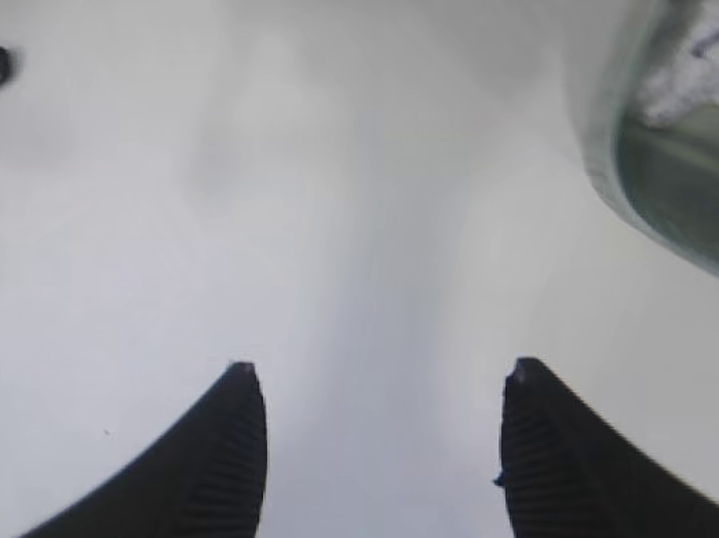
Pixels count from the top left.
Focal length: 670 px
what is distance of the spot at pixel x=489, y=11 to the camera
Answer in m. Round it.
0.27 m.

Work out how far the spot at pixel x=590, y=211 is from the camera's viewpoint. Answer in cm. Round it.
28 cm from the camera.

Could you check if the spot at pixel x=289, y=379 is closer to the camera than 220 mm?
nope

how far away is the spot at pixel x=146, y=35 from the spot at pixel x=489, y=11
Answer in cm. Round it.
I get 15 cm.

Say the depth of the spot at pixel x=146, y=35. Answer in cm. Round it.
Its depth is about 29 cm.

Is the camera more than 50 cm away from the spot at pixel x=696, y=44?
nope

